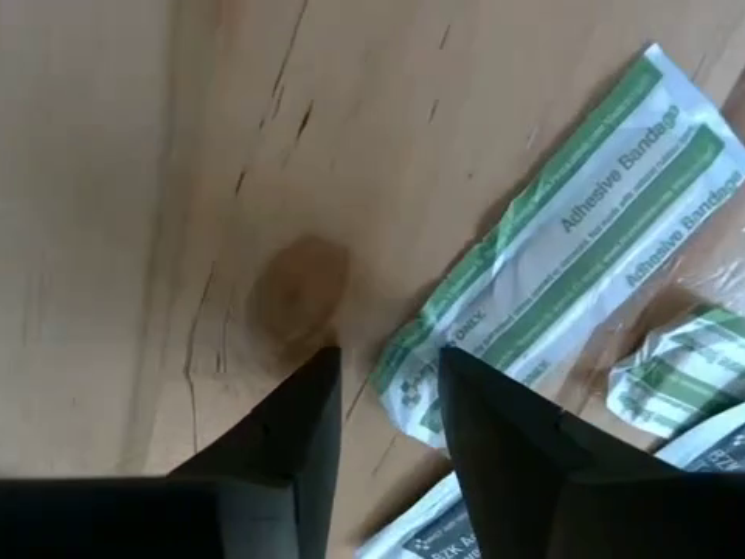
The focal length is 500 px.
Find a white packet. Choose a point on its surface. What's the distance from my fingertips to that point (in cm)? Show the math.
Where the fingertips would meet: at (397, 365), depth: about 10.9 cm
White packet: at (652, 163), depth: about 9.0 cm
Ahead = object depth - fingertip depth = 9.0 - 10.9 = -1.9 cm
Right of the fingertips: about 4.4 cm
Down from the fingertips: about -3.9 cm
Total distance = sqrt(ahead^2 + right^2 + down^2) = sqrt((-1.9)^2 + 4.4^2 + (-3.9)^2) = 6.2 cm
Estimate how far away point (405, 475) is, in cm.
11.7
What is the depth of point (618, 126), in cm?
8.7
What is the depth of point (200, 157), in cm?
8.4
